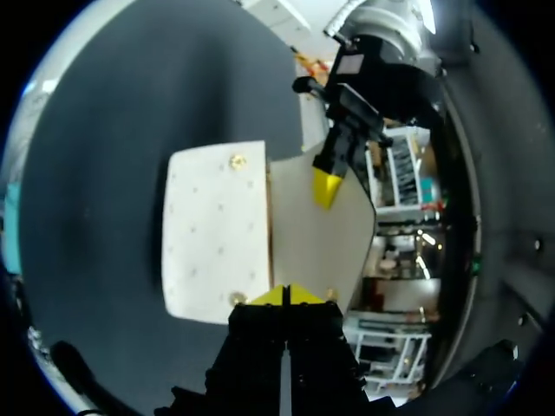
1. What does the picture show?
A fisheye view shows black grippers with yellow tips around a pale item with gold-coloured fittings on a dark surface, with cluttered shelving in the background.
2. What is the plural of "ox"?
Oxen
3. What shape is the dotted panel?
It is roughly rectangular.
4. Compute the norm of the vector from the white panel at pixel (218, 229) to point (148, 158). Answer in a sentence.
I get 0.5 feet.
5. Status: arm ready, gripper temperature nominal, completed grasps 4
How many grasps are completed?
The status reports 4 completed grasps.
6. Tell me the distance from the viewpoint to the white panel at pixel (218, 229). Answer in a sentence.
The camera is 0.6 feet from the white panel at pixel (218, 229).
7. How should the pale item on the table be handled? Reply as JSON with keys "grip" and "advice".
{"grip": "gentle pinch at an edge", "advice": "Lift slowly and avoid pulling on the metal fittings."}
